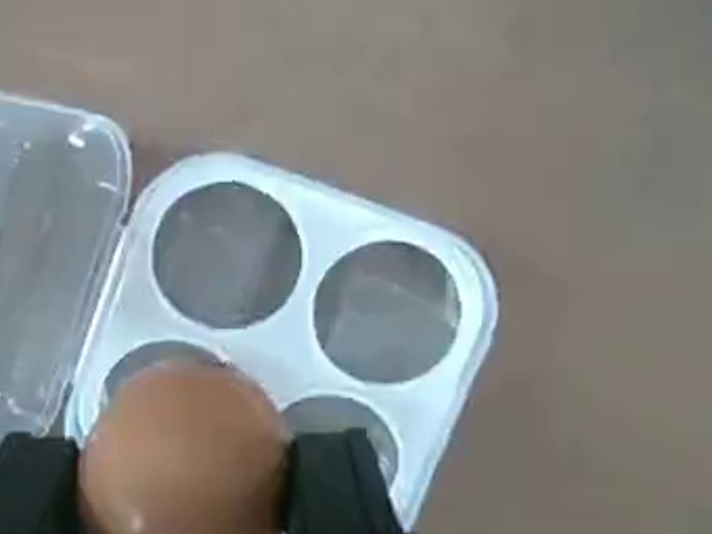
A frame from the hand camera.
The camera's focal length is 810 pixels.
Q: Quick one: depth of point (421, 380)? Write numbers in words.
A: twenty-three centimetres
Q: How far does the camera sit from point (482, 212)? Write numbers in words.
A: twenty-six centimetres
Q: Along the viewing direction, how far away is point (671, 202)? Write numbers in words.
A: twenty-six centimetres
Q: Does point (589, 19) fall at a range of less than 20 centimetres from the camera?
A: no
Q: ok so point (132, 105) and point (13, 124), which one is further away from the camera in this shot
A: point (132, 105)
